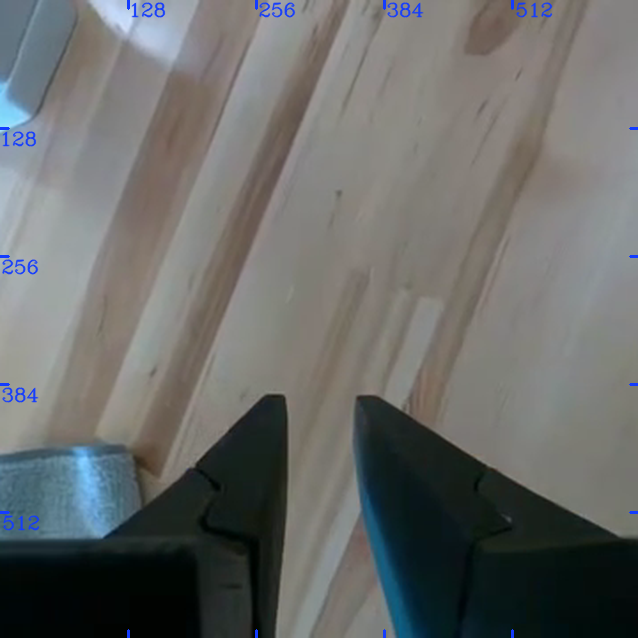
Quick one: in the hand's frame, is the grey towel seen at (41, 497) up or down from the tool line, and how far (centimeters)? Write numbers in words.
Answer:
Down: eleven centimetres.
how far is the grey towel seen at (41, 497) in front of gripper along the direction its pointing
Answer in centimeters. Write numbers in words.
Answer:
Thirteen centimetres.
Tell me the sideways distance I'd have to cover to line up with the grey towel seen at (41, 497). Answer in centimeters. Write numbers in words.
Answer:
Left: twelve centimetres.
